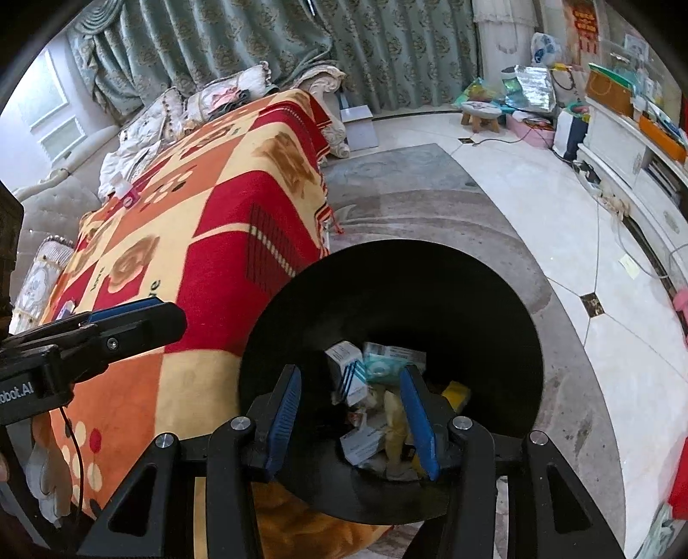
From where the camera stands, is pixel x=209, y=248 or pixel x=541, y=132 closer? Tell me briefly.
Closer: pixel x=209, y=248
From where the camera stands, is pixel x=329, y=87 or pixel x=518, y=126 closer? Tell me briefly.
Closer: pixel x=329, y=87
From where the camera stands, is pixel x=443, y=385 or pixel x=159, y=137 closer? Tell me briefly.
Closer: pixel x=443, y=385
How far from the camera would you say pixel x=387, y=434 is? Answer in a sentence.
It's about 27.5 cm away.
